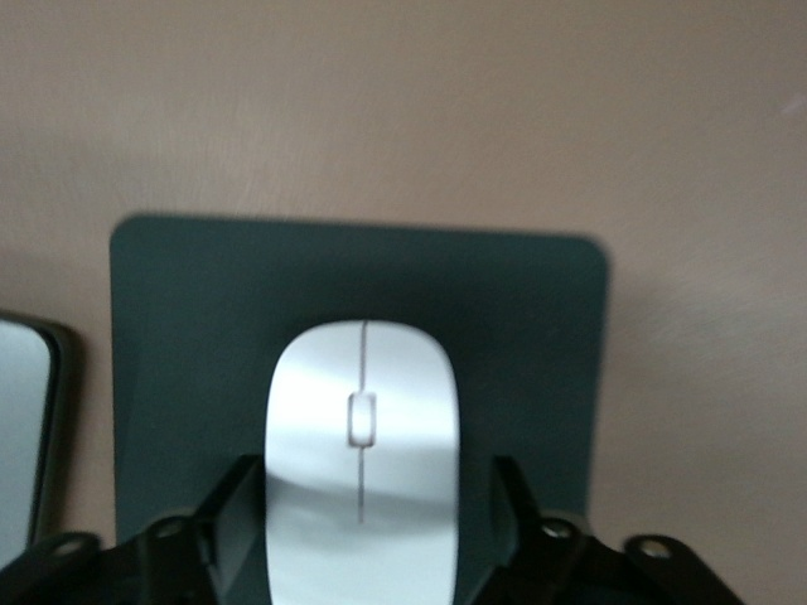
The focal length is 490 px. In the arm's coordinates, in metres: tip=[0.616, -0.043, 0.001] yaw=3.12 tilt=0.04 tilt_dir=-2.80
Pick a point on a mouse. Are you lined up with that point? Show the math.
Mouse: pixel (362, 441)
Where the gripper would land: (376, 492)
Gap right in the image: about -0.003 m
Gap up in the image: about 0.022 m
Image right, in the arm's axes = (cos(yaw), sin(yaw)) = (cos(3.12), sin(3.12)) = (-1.000, 0.022)
Image up, in the arm's axes = (-sin(yaw), cos(yaw)) = (-0.022, -1.000)
Move = gap right * image right + gap up * image up = -0.003 * (-1.000, 0.022) + 0.022 * (-0.022, -1.000) = (0.003, -0.022) m
Goal = tip + move = (0.616, -0.043) + (0.003, -0.022) = (0.619, -0.065) m
Length of the move = sqrt(0.003^2 + (-0.022)^2) = 0.022 m
Lined up (within 0.02 m)? 0.022 >= 0.02, so no
